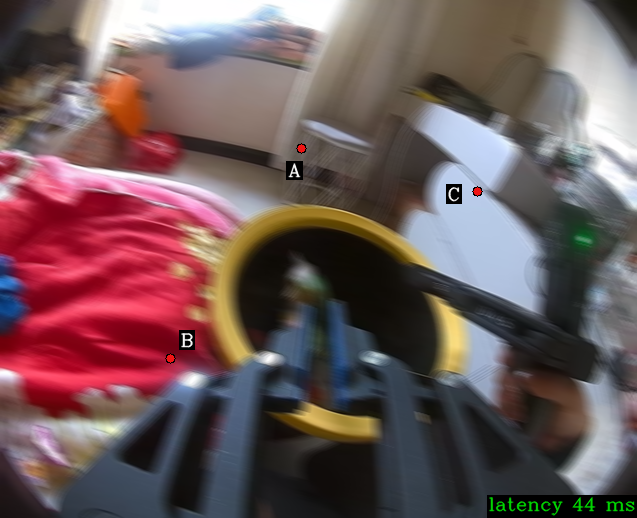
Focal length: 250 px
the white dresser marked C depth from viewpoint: 0.51 m.
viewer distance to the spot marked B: 0.15 m.
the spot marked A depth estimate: 1.04 m.
